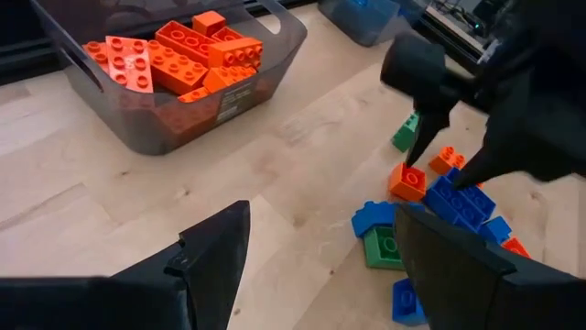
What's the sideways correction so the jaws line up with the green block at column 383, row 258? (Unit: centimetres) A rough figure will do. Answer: 7 centimetres to the right
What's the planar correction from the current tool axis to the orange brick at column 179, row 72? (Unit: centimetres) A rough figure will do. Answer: 12 centimetres to the left and 4 centimetres up
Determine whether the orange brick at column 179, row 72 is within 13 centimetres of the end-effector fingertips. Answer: no
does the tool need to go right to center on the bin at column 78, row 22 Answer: no
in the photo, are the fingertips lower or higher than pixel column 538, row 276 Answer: higher
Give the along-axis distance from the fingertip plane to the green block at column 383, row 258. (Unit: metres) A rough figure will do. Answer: about 0.12 metres
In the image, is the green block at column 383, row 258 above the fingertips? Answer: no
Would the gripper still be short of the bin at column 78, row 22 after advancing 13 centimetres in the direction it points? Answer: yes
